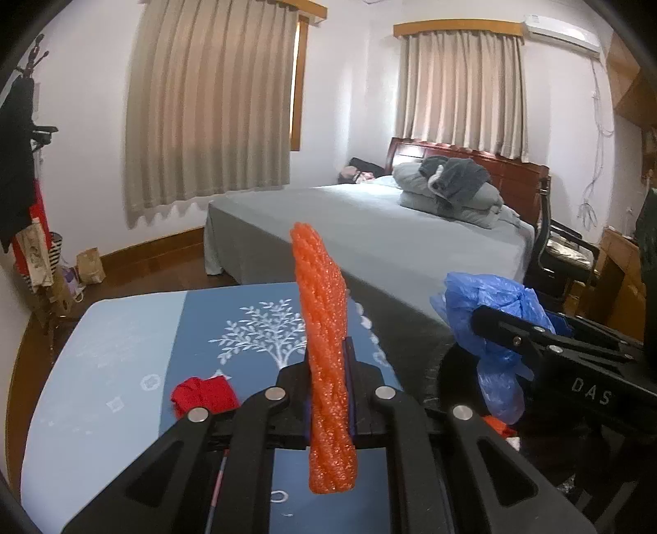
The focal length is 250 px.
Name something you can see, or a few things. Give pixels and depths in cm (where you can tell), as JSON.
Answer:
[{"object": "orange foam net sleeve", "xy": [325, 353]}, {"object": "red crumpled scrap", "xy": [203, 394], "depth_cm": 23.9}, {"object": "grey bed", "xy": [370, 230], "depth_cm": 102.0}, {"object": "chair", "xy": [563, 247]}]

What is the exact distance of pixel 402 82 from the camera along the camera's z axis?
80.32 inches

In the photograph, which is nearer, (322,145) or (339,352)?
(339,352)

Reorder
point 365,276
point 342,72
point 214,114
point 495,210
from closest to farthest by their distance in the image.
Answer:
point 365,276 → point 495,210 → point 214,114 → point 342,72

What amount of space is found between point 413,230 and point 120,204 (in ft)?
6.590

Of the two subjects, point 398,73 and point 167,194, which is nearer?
point 167,194

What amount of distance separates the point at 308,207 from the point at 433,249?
71.4 cm

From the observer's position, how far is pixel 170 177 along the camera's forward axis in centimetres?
153.3

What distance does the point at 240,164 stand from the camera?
1.884 m

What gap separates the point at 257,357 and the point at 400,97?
2.911 meters

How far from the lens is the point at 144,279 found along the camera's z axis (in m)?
1.489

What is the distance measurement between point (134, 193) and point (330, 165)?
2.078 metres

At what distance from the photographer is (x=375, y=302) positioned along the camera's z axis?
68.1 centimetres

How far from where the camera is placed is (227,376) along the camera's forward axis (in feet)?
0.971

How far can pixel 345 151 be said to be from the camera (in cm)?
274.6

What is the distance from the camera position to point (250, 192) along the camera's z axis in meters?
1.597

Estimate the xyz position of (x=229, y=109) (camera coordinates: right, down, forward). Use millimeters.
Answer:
(-808, -1391, 1591)

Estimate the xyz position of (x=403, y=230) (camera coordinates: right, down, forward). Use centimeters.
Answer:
(33.1, -21.8, 106.3)
